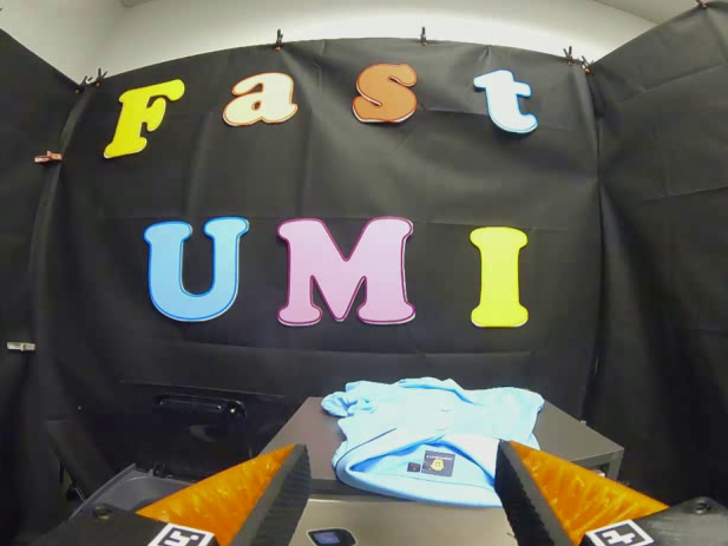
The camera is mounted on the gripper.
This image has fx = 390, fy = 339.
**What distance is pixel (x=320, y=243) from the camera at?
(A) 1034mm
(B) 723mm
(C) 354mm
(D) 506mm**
(A)

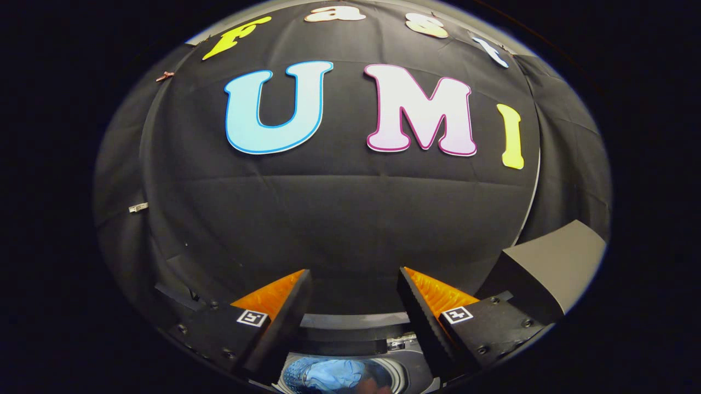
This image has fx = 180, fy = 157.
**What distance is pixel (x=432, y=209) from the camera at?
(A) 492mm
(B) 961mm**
(A)

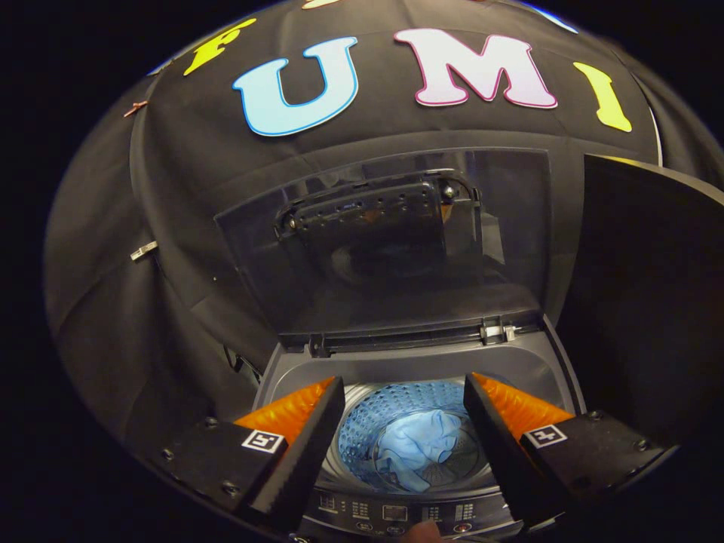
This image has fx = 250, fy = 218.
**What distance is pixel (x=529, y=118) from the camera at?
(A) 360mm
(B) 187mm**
(A)

